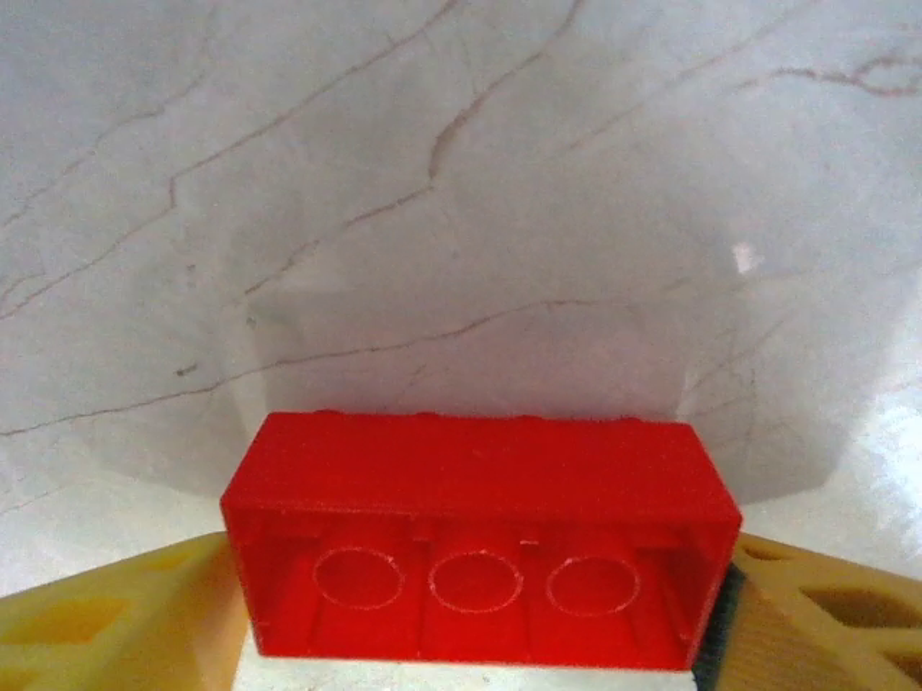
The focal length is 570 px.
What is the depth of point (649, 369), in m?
0.09
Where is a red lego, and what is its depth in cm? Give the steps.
Position in the image: (526, 540)
Opposite edges: (228, 530), (731, 548)
Size in the image = √((731 - 228)² + (548 - 530)²) = 503 px
Real size ≈ 6.4 cm
Distance = focal length · real size / size in the image = 570 · 6.4 / 503 = 7.3 cm
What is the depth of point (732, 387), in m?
0.09
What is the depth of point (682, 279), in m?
0.08
